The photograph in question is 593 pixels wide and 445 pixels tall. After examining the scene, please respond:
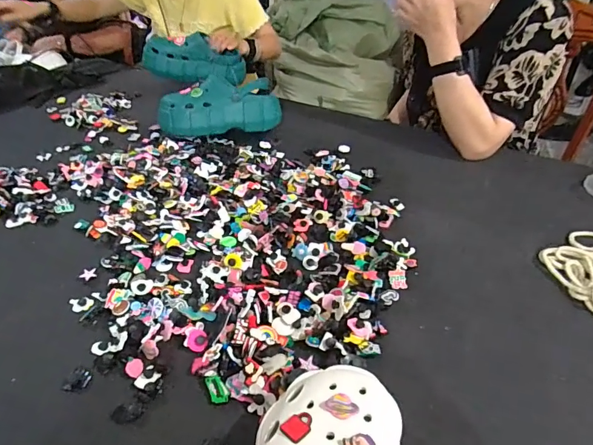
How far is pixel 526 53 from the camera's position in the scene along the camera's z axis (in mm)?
777

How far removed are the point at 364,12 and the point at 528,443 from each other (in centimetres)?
227.0

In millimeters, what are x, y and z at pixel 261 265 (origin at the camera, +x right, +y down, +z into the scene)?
(-50, 62, 586)

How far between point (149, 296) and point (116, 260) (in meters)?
0.106

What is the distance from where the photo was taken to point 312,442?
32.6 cm

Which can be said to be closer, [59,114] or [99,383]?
[99,383]

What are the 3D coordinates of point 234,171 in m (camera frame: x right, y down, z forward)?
(-0.116, -0.094, 0.749)

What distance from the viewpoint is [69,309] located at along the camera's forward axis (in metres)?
0.527

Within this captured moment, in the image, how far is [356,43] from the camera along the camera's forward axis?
218.4cm

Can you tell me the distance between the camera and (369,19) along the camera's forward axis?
2241mm

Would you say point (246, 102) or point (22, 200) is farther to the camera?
point (246, 102)

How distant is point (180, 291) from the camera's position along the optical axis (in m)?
0.545

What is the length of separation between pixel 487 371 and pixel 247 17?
1.170m

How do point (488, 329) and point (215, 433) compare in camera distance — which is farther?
point (488, 329)

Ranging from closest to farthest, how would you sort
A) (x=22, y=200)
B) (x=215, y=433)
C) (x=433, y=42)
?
(x=215, y=433)
(x=22, y=200)
(x=433, y=42)

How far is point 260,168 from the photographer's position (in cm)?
77.9

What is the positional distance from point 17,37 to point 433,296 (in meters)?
1.848

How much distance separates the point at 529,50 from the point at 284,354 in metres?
0.704

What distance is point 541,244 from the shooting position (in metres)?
0.637

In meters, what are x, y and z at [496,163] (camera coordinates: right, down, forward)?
(0.386, -0.113, 0.824)

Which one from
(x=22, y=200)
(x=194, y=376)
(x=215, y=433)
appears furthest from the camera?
(x=22, y=200)

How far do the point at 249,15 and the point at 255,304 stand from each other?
1.044m

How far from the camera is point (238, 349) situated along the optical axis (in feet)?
1.531
